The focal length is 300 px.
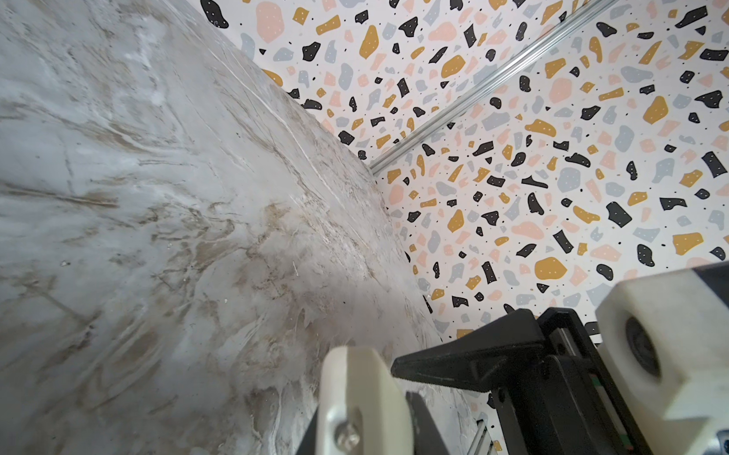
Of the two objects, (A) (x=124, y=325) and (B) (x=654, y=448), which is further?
(A) (x=124, y=325)

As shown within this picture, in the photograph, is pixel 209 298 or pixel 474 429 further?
pixel 474 429

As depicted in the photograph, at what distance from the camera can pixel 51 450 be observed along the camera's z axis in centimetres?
13.2

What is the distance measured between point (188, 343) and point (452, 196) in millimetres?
772

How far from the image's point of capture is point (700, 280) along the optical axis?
0.083 meters

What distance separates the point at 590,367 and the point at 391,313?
40.4 cm

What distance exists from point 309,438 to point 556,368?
129 mm

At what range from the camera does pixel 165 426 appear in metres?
0.171

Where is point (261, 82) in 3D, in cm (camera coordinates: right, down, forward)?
(-18.2, -23.6, 53.8)

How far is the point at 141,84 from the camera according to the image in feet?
0.963

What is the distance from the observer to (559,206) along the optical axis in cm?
73.7

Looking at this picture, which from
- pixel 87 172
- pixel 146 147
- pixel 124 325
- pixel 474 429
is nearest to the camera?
pixel 124 325

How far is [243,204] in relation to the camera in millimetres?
332

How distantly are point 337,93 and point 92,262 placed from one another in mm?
637

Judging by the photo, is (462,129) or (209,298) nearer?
(209,298)

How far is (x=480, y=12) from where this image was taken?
0.684 metres

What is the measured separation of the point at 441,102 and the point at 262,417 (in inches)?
33.57

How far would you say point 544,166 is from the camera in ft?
2.530

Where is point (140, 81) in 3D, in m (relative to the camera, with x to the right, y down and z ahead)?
(-0.214, -0.130, 0.294)

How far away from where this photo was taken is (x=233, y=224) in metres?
0.303

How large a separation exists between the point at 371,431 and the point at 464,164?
0.880 meters

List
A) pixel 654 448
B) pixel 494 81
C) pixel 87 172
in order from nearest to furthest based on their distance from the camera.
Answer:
pixel 654 448 < pixel 87 172 < pixel 494 81

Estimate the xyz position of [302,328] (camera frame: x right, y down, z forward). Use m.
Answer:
(-0.066, 0.102, 0.314)
